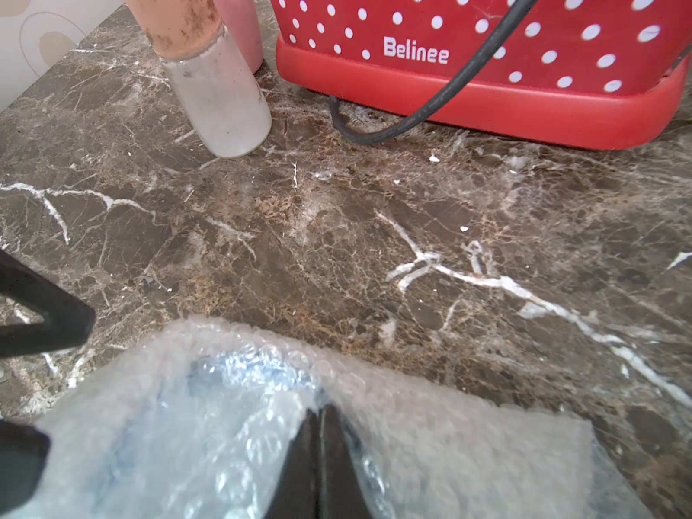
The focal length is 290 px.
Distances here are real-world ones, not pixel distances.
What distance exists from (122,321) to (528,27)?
293mm

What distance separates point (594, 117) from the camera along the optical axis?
17.5cm

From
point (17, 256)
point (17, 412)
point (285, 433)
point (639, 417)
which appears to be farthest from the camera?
point (17, 256)

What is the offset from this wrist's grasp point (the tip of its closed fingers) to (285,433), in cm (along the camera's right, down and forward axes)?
(-1.2, 0.6, 0.4)

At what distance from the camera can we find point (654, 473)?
0.132m

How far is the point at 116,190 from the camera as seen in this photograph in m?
0.250

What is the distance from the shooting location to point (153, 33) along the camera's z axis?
16.6 centimetres

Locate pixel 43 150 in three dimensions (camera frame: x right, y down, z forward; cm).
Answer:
(-34.5, -11.6, 29.6)

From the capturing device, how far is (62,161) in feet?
0.925

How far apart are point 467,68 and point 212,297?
0.187 meters

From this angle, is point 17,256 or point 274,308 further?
point 17,256

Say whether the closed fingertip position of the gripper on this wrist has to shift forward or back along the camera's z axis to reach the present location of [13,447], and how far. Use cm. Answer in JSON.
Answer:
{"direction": "back", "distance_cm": 4.0}

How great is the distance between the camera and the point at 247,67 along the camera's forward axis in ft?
0.702

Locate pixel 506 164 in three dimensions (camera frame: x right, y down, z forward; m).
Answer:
(0.106, -0.059, 0.206)

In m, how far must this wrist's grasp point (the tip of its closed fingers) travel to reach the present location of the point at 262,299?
0.104

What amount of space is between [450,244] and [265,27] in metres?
0.326

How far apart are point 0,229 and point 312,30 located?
1.122ft

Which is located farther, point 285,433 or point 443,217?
point 443,217

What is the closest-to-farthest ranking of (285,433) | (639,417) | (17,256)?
(285,433), (639,417), (17,256)

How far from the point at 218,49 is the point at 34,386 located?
247 mm

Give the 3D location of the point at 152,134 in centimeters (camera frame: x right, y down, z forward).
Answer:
(-19.8, -11.9, 27.8)

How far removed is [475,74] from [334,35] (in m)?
0.119

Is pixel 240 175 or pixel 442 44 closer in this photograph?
pixel 442 44

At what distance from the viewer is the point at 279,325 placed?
17.6 cm

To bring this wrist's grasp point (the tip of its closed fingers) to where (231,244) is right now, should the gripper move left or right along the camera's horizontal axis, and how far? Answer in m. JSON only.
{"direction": "left", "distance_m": 0.076}

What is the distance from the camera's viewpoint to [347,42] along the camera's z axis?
0.205 m

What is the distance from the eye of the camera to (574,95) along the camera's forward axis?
17.3 centimetres
